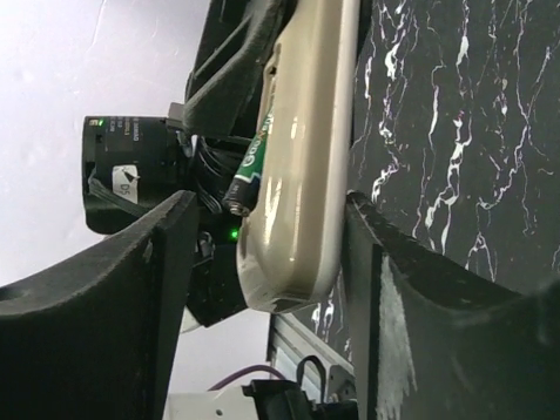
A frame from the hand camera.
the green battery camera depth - 15 cm.
